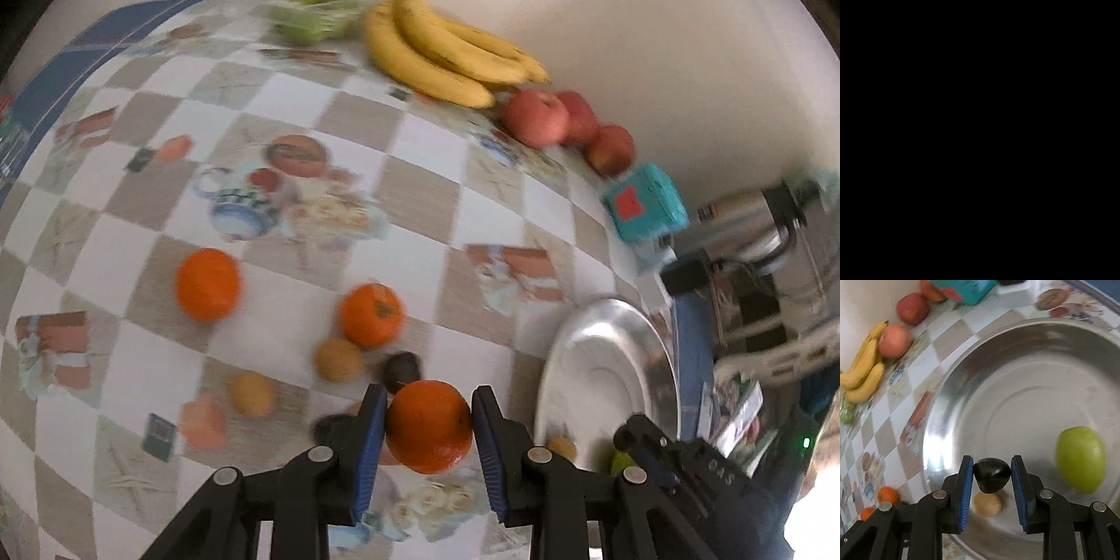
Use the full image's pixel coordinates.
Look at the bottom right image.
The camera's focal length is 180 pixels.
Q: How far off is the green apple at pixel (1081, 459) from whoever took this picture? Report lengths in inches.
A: roughly 4 inches
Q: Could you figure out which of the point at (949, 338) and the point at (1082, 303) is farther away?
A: the point at (949, 338)
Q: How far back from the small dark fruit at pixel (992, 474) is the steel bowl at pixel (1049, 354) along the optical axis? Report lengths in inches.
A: roughly 2 inches
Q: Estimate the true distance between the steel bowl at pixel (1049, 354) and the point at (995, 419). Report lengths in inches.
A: roughly 3 inches
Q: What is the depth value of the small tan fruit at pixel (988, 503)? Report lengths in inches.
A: roughly 6 inches
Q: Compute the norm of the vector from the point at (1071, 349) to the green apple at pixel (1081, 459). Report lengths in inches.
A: roughly 4 inches
